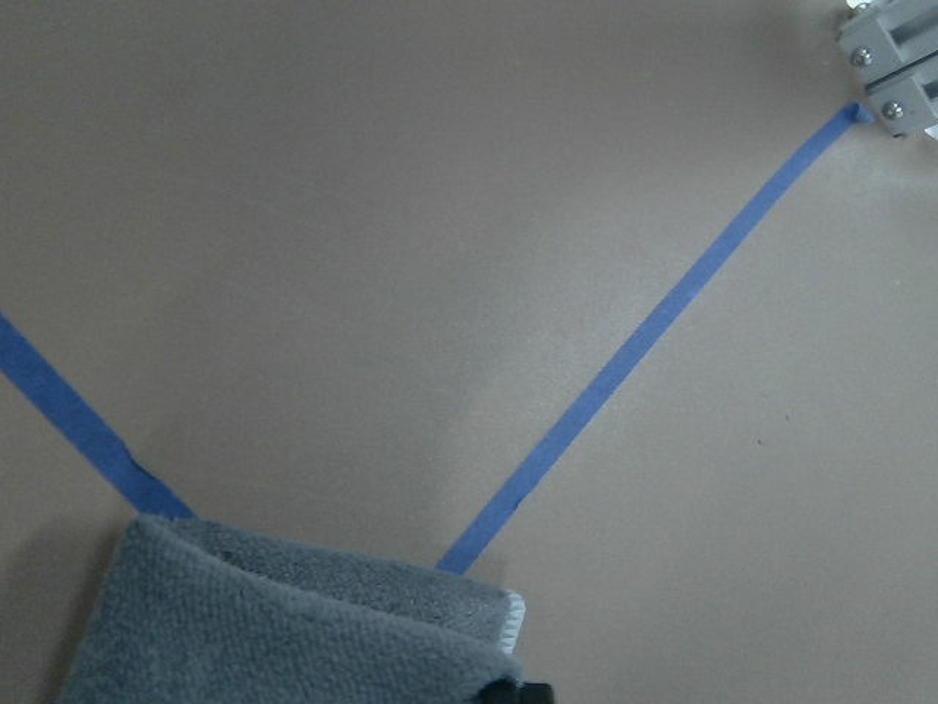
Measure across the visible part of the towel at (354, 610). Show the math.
Real size ≈ 12.5 cm
Endpoints: (95, 610), (522, 610)
Size in pixels = 522 − 95 = 427 px
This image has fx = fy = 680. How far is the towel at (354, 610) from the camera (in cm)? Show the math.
Distance = focal length × real size ÷ size in pixels = 680 × 12.5 ÷ 427 = 19.9 cm
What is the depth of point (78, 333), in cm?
19.8
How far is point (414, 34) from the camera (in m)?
0.254
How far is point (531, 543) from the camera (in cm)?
25.3
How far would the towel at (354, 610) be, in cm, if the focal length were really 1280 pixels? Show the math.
Distance = focal length × real size ÷ size in pixels = 1280 × 12.5 ÷ 427 = 37.5 cm
